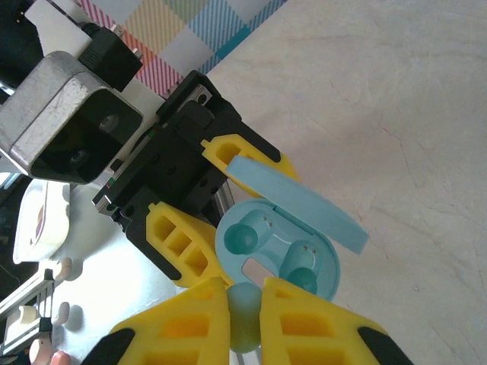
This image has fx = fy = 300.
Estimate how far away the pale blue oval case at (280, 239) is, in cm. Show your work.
Real size ≈ 5.4 cm
Opposite edges: (228, 211), (339, 272)
Size in pixels = √((339 − 228)² + (272 − 211)²) = 127 px
Depth = focal length × real size / size in pixels = 300 × 5.4 / 127 = 12.8 cm
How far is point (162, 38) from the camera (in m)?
0.592
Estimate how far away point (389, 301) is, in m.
0.301
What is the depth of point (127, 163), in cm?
16.2
